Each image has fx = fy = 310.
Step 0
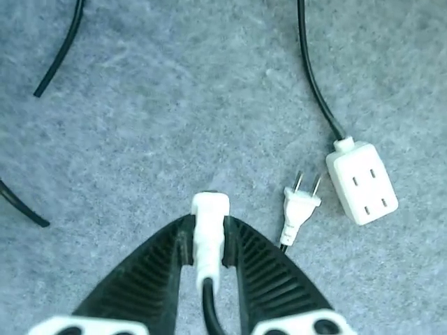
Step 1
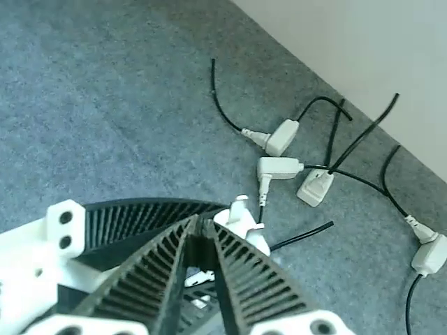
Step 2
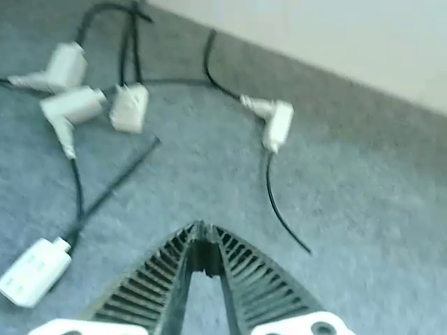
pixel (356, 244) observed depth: 34.9cm
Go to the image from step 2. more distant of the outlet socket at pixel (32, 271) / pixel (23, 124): pixel (23, 124)
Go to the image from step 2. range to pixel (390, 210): 37.2cm
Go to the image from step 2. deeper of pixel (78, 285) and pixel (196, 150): pixel (196, 150)
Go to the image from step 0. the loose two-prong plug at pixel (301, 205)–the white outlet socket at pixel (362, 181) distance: 4.1cm
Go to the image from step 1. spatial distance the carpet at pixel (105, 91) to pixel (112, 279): 38.4cm
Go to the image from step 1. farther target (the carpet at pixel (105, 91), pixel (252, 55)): pixel (252, 55)
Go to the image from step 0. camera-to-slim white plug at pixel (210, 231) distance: 11.8cm
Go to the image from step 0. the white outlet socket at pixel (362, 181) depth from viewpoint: 19.9cm
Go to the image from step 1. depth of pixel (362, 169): 43.7cm
